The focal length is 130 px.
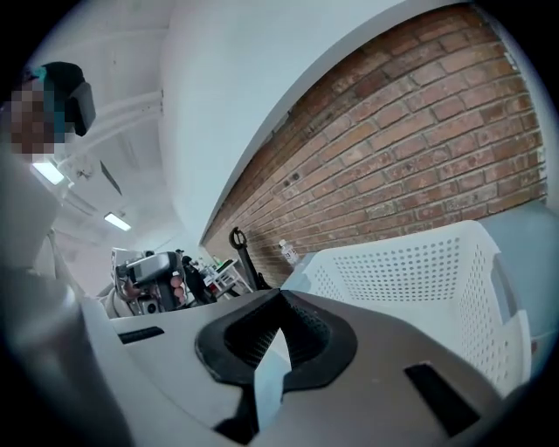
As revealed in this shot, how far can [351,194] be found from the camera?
503mm

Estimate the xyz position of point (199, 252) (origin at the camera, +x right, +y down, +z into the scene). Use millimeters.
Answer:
(-2563, 924, 3813)

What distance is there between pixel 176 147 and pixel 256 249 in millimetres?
1438

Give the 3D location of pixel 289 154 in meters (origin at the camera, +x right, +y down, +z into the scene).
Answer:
(0.049, -0.336, 0.586)

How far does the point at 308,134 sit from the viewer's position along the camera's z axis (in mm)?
480

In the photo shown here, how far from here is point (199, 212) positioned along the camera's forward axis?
5.330 feet

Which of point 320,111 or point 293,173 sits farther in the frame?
point 293,173

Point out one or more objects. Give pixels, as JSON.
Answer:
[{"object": "brick wall", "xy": [418, 147]}]

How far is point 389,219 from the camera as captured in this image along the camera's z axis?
44.2 centimetres

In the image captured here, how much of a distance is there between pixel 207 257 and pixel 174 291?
441.2 centimetres

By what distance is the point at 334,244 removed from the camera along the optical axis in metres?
0.695

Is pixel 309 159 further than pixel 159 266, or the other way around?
pixel 309 159

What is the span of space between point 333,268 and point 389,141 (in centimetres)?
45.3

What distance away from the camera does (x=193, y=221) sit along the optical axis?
2225mm

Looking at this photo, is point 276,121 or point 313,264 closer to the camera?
point 313,264

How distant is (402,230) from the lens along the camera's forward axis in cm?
42.2

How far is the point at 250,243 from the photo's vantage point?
1393mm

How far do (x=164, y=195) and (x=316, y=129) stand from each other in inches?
163.07
